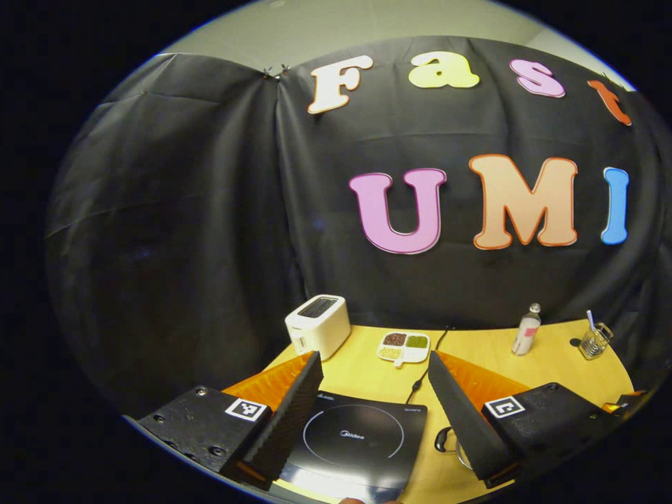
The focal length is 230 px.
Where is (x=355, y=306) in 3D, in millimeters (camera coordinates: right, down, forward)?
(75, 248, 862)

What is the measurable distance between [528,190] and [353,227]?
58.4cm

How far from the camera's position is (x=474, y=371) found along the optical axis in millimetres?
95

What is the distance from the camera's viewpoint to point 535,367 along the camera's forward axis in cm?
35.4

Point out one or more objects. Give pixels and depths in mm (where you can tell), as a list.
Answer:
- black square induction cooktop (355, 442)
- white divided dish (404, 346): 613 mm
- white two-slot toaster (318, 325): 597 mm

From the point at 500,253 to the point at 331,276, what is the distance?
624 mm

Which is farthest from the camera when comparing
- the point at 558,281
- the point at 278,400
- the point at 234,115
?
the point at 234,115

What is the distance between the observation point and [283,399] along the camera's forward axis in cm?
8.4

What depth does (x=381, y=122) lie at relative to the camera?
61.5 centimetres

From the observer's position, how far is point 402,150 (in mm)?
608

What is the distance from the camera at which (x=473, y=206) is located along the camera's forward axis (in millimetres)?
540

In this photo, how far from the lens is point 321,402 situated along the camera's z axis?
1.330 ft

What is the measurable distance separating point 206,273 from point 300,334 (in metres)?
0.329

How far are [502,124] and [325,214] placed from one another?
2.299 feet

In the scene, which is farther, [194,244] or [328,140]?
[328,140]

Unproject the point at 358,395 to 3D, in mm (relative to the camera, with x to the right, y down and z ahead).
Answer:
(41, 415, 462)

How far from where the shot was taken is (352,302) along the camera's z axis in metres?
0.864

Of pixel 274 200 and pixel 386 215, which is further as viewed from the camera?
pixel 274 200
